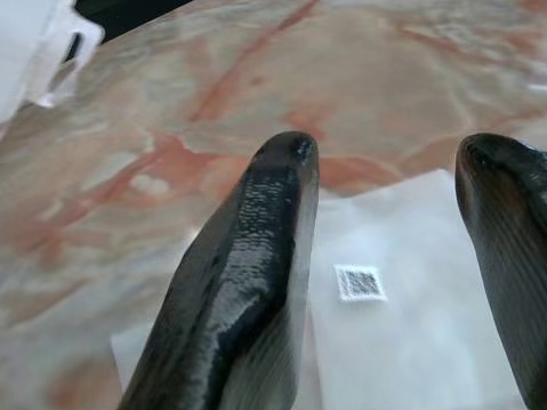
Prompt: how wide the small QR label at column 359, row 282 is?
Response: 0.6 inches

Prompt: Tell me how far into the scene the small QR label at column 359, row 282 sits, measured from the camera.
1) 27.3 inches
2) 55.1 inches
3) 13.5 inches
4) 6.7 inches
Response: 4

